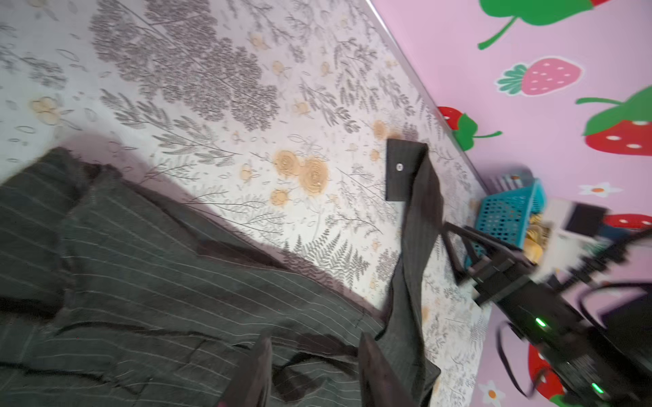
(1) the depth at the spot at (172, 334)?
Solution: Roughly 21.1 cm from the viewpoint.
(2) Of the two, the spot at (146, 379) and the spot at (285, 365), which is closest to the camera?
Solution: Going with the spot at (146, 379).
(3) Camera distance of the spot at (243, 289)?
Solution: Maybe 24.3 cm.
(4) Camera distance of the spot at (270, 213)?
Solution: The depth is 26.4 cm.
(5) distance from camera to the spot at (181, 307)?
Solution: The depth is 21.4 cm.
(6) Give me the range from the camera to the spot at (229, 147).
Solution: The spot at (229, 147) sits about 23.3 cm away.
